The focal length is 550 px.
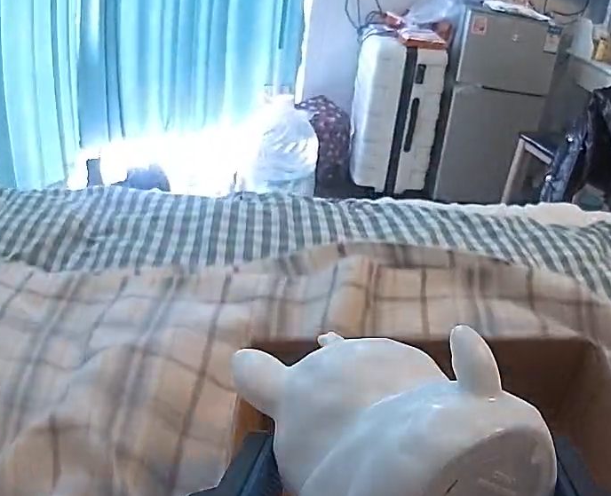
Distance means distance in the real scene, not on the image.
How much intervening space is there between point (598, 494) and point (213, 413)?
34.7cm

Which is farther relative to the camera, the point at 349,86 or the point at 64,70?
the point at 349,86

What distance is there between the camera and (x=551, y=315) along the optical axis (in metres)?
0.459

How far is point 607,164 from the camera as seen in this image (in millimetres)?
1354

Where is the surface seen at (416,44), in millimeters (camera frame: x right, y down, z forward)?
(366, -729, 1824)

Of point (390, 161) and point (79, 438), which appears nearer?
point (79, 438)

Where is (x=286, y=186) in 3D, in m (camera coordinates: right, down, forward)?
(-0.066, -0.204, 1.824)

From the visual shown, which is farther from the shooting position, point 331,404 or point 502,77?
point 502,77

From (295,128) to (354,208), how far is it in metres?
1.166

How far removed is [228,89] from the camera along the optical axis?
236.6 cm

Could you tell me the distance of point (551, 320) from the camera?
1.486 feet

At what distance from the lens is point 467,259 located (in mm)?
508

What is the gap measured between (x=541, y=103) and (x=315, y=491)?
2198mm

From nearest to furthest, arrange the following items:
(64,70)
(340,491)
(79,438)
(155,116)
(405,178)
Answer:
(340,491) < (79,438) < (64,70) < (405,178) < (155,116)

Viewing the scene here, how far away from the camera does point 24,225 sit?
0.566 metres

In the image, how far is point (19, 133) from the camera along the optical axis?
61.52 inches

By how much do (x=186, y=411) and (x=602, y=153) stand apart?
1.376 metres

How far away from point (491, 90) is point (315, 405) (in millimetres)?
2059

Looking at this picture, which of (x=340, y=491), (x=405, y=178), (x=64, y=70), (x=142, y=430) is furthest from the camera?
(x=405, y=178)

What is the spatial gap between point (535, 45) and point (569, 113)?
1.227 ft

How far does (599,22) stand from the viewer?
2078 millimetres

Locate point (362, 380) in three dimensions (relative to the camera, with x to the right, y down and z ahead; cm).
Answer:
(1.1, 2.5, 10.2)

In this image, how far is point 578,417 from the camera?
0.311m
